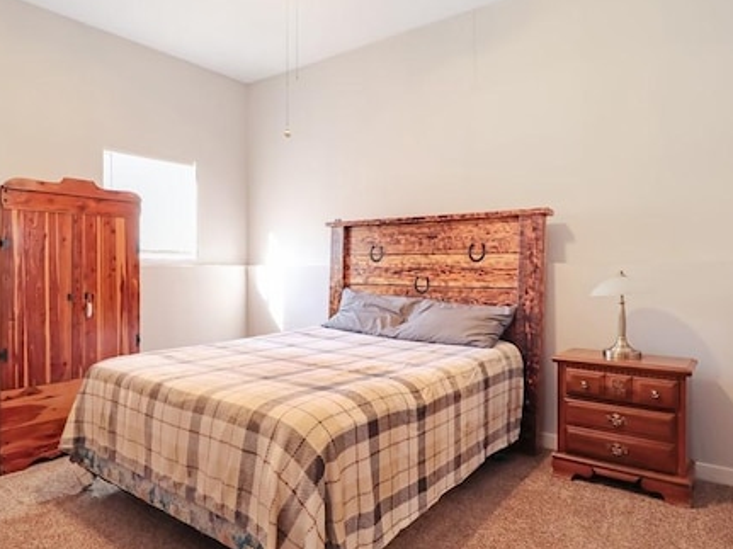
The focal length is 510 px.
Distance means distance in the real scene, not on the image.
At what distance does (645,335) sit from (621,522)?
1.15m

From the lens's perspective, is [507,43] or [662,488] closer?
[662,488]

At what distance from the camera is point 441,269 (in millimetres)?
3633

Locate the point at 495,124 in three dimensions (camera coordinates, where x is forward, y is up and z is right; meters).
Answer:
(3.57, 1.02, 0.87)

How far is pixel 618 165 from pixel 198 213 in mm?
3325

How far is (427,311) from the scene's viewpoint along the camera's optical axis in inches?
132

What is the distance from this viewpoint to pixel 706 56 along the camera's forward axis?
2.94 meters

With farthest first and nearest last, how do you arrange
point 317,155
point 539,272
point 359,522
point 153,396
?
point 317,155
point 539,272
point 153,396
point 359,522

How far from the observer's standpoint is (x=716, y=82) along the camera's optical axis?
9.55 feet

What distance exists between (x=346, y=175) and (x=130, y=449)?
112 inches

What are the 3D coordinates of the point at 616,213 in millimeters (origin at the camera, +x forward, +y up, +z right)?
(3177, 364, 1473)

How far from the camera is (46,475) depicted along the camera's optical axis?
2.68 metres

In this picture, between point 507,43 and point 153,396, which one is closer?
point 153,396

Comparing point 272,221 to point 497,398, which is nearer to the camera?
point 497,398

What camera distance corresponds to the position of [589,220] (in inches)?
128

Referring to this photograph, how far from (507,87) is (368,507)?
9.39 feet

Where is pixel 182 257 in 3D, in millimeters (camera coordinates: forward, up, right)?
(4464, 153, -1670)

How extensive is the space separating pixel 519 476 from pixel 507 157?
2.02m

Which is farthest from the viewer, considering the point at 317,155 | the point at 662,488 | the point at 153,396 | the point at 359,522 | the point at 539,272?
the point at 317,155

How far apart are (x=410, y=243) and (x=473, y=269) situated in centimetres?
52

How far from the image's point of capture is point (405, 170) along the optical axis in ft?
13.1

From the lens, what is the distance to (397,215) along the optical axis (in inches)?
159

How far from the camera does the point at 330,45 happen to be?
13.6 ft
